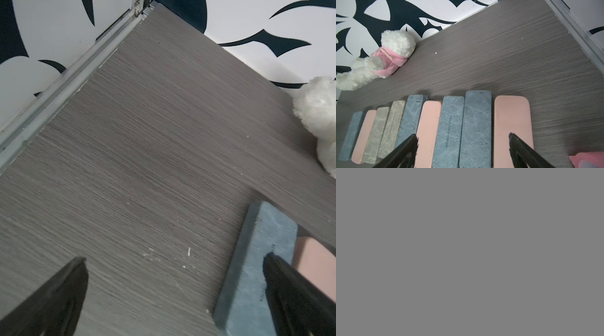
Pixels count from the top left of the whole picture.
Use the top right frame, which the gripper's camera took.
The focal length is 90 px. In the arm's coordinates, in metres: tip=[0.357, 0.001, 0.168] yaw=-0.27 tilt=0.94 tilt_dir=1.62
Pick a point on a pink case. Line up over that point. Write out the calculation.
Pink case: pixel (511, 123)
Going straight down, the gripper lands at: (488, 133)
Offset right in the picture ≈ 0.046 m
Offset up in the picture ≈ 0.017 m
Picture right, in the arm's axes = (cos(yaw), sin(yaw)) = (cos(-0.27), sin(-0.27)) = (0.964, -0.267)
Picture up, in the arm's axes = (-sin(yaw), cos(yaw)) = (0.267, 0.964)
Move = offset right × picture right + offset up × picture up = 0.046 × (0.964, -0.267) + 0.017 × (0.267, 0.964) = (0.049, 0.004) m
Target = tip + move = (0.357, 0.001) + (0.049, 0.004) = (0.406, 0.005) m
Length of the move = √(0.049² + 0.004²) = 0.049 m
Lined up before moving (within 0.02 m)? 0.049 ≥ 0.02, so no
